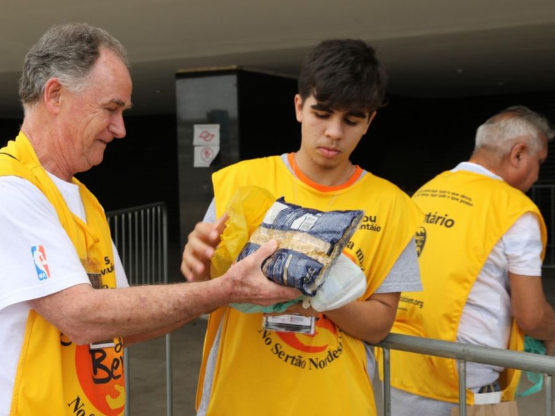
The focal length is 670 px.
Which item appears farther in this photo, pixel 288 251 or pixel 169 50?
pixel 169 50

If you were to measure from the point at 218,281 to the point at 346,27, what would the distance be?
5330mm

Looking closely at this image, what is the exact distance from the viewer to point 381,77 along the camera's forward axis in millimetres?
1930

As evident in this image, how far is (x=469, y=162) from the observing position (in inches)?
107

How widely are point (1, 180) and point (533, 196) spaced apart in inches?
469

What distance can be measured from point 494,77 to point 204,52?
4915mm

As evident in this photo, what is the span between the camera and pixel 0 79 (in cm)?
951

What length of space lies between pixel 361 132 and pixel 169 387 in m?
1.63

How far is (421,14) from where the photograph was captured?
19.9ft

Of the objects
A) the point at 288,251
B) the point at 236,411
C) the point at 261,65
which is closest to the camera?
the point at 288,251

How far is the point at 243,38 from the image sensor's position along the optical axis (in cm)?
696

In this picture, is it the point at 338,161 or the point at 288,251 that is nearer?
the point at 288,251

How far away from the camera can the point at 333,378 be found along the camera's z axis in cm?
186

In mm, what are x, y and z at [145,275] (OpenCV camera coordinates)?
(-1907, 976, 9752)

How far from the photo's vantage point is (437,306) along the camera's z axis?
243 cm

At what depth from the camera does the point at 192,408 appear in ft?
17.0

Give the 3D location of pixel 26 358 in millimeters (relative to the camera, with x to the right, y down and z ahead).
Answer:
(-555, 332, 1495)

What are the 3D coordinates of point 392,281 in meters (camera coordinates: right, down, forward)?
(0.32, 0.21, 1.89)

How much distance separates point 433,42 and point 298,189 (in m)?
5.47

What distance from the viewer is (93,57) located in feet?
5.35

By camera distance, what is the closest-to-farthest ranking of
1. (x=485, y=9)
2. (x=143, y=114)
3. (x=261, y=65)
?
(x=485, y=9) → (x=261, y=65) → (x=143, y=114)

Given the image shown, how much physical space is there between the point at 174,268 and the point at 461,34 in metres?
6.12

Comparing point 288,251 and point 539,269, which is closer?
point 288,251
